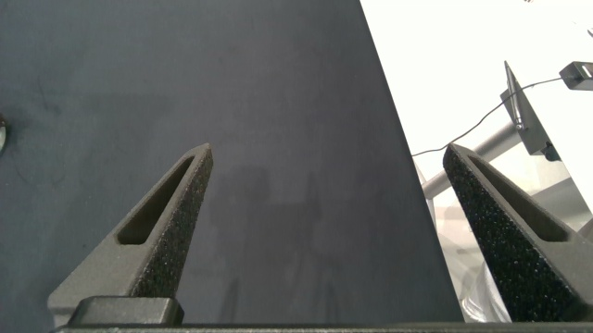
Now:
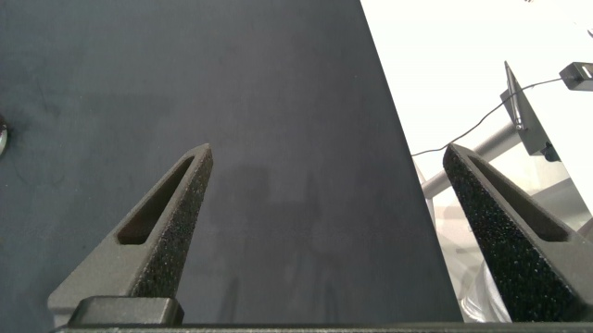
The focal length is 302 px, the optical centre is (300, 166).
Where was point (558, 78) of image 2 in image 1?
[558, 77]
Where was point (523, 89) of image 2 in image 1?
[523, 88]
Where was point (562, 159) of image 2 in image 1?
[563, 159]
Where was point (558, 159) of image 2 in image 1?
[558, 159]
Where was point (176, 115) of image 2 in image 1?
[176, 114]
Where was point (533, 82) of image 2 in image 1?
[533, 82]
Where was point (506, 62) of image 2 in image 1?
[506, 62]
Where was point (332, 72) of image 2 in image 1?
[332, 72]
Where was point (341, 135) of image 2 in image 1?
[341, 135]
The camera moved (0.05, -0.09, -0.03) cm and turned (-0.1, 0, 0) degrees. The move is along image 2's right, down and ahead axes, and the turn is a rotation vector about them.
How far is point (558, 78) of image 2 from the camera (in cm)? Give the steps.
In image 1: (558, 77)
Lens distortion: small
Corrected for the turn = (558, 77) rotated by (0.1, 0, 0) degrees = (558, 76)
Shift in y = 76 - 78 = -2 px, too small to triangulate
Depth by eye ≈ 61.1 cm
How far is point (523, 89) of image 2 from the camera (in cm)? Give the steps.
In image 1: (523, 88)
Lens distortion: small
Corrected for the turn = (523, 88) rotated by (0.1, 0, 0) degrees = (523, 87)
Shift in y = 87 - 89 = -2 px, too small to triangulate
Depth by eye ≈ 59.4 cm
